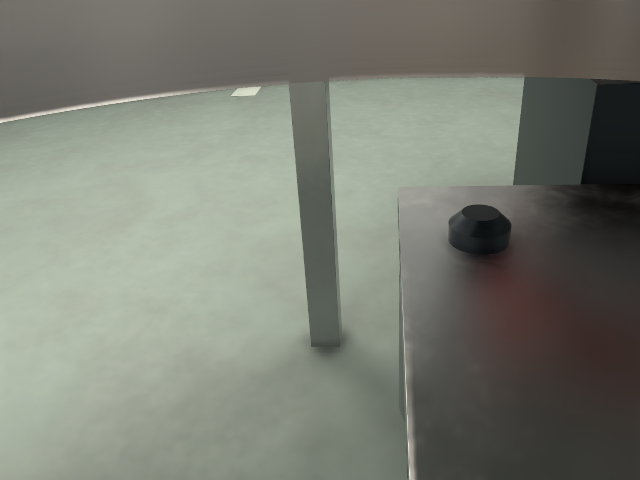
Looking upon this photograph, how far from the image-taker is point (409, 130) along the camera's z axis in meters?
2.759

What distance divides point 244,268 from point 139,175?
960 mm

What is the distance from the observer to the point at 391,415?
47.40 inches

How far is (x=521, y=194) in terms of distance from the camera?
3.656 feet

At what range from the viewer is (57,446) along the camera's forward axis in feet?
3.888

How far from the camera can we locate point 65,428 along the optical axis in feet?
4.026

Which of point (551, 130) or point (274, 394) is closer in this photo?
point (274, 394)

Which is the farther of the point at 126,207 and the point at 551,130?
the point at 126,207

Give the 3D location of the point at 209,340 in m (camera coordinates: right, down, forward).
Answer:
(-0.275, 0.250, 1.457)

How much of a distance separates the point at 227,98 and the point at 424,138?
135.7 centimetres

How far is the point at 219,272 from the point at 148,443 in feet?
2.114

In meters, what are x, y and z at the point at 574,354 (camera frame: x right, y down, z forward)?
(0.310, 0.140, 0.714)

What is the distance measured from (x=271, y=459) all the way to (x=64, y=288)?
3.030 ft

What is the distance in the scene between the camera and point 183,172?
2.463 m

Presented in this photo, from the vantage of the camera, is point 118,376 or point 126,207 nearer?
point 118,376

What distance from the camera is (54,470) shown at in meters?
1.133

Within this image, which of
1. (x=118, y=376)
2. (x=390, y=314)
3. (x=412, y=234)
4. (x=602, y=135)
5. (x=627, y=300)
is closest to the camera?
(x=627, y=300)

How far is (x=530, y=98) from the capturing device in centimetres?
160.7

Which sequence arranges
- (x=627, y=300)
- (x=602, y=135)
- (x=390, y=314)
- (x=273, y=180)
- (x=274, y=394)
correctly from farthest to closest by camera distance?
1. (x=273, y=180)
2. (x=390, y=314)
3. (x=274, y=394)
4. (x=602, y=135)
5. (x=627, y=300)

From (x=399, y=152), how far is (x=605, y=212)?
1.529 m

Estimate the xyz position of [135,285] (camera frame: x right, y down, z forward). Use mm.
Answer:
(-537, 132, 1704)

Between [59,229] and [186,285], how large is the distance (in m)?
0.669

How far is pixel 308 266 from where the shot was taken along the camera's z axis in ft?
4.266
